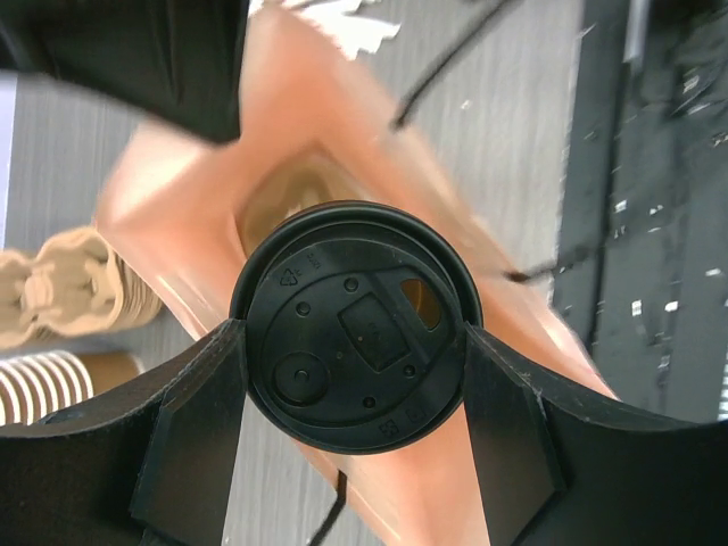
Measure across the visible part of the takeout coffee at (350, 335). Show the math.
Real size ≈ 7.9 cm
Endpoints: (321, 448), (384, 206)
Size in pixels = √((384 − 321)² + (448 − 206)²) = 250 px
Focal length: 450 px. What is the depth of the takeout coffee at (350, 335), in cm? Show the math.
Distance from the camera = focal length × real size / size in pixels = 450 × 7.9 / 250 = 14.2 cm
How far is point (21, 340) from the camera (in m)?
0.464
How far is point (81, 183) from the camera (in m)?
0.572
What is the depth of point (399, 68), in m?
0.459
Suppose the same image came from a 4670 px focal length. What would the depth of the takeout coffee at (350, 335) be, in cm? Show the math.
Distance from the camera = focal length × real size / size in pixels = 4670 × 7.9 / 250 = 147.6 cm
